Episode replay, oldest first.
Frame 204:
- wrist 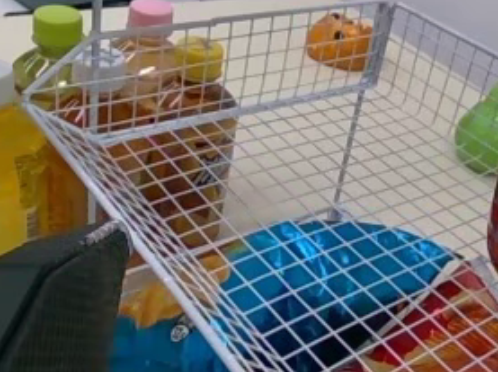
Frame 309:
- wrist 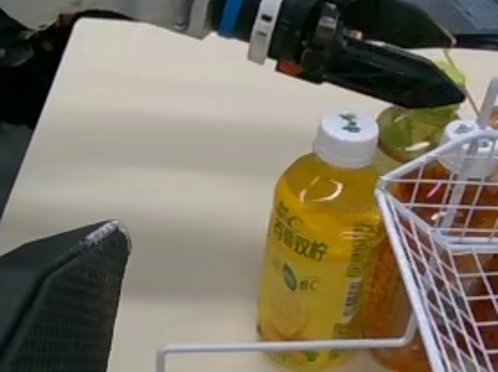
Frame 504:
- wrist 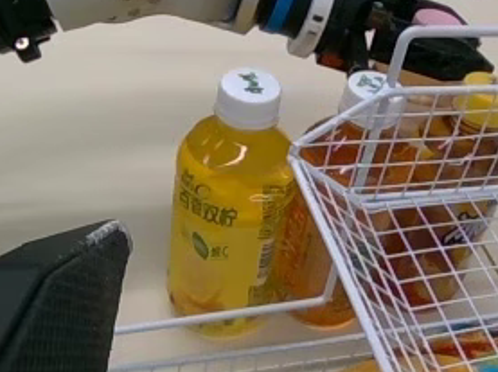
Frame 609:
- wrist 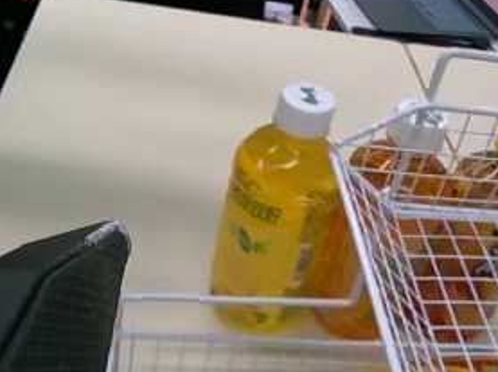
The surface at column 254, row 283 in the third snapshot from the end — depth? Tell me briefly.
Looks like 0.446 meters.
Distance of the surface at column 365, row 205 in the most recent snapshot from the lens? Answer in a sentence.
The camera is 0.273 meters from the surface at column 365, row 205 in the most recent snapshot.
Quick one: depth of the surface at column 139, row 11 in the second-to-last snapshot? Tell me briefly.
Depth: 0.358 meters.
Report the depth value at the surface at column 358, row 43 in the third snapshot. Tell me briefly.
0.373 meters or so.
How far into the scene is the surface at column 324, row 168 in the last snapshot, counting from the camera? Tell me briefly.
Depth: 0.359 meters.
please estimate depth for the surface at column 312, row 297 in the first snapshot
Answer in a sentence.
I'd estimate 0.354 meters.
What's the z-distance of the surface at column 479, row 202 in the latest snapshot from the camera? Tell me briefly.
Around 0.369 meters.
